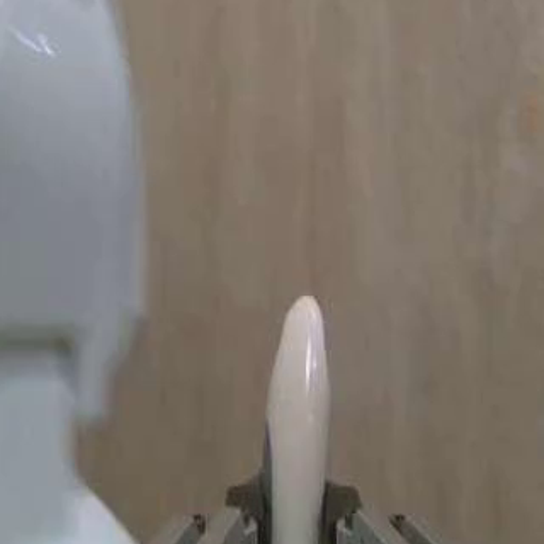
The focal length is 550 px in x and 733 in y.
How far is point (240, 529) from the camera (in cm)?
15.4
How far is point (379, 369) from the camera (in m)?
0.48
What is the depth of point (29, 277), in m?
0.29
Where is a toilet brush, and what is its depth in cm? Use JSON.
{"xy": [293, 424], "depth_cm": 17.8}
